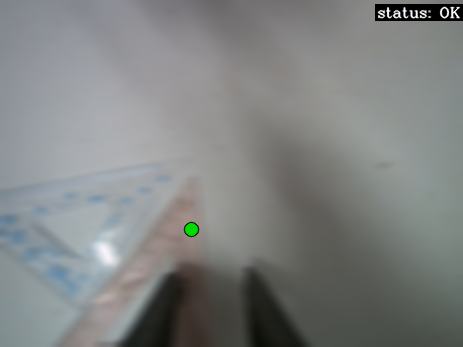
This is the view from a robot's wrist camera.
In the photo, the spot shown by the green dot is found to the left of the gripper.
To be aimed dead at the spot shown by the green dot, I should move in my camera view up.
